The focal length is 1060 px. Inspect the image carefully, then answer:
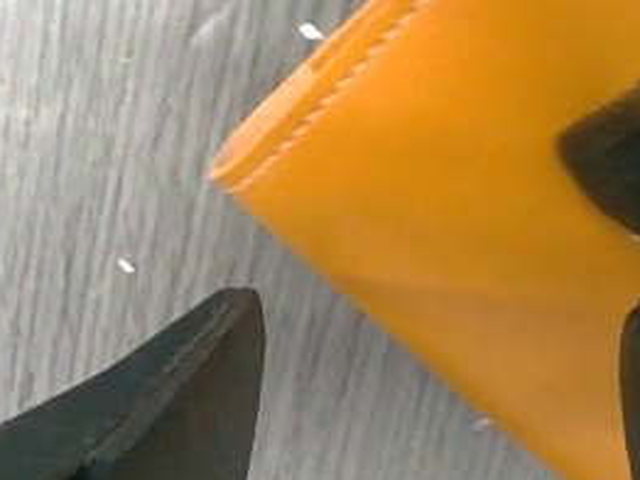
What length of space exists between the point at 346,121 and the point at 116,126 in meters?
0.043

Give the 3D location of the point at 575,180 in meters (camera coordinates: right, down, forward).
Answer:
(0.037, -0.009, 0.151)

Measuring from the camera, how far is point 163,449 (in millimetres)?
103

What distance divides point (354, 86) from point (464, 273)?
33 mm

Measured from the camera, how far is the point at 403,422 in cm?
19.3

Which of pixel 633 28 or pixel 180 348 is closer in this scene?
pixel 180 348

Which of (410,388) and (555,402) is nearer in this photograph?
(555,402)

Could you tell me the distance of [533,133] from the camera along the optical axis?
0.149m

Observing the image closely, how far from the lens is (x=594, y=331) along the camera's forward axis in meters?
0.162

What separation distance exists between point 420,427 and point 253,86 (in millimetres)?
69

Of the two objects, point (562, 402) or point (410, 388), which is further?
point (410, 388)

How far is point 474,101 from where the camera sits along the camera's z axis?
0.483ft

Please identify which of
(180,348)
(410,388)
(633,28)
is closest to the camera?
(180,348)

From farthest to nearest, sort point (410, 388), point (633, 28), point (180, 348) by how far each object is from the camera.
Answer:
point (410, 388) → point (633, 28) → point (180, 348)

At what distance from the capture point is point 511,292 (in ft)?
0.523

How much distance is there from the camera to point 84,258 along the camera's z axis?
0.591 ft

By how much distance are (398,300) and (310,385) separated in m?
0.036

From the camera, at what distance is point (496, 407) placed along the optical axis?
0.168 m

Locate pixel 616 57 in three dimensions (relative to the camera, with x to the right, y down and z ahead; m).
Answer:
(0.042, -0.026, 0.145)

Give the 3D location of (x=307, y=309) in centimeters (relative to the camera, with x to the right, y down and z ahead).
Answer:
(-0.1, 1.2, 18.5)

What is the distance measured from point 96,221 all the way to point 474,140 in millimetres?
65

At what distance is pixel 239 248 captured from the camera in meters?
0.180

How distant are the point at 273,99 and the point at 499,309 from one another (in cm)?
4.6
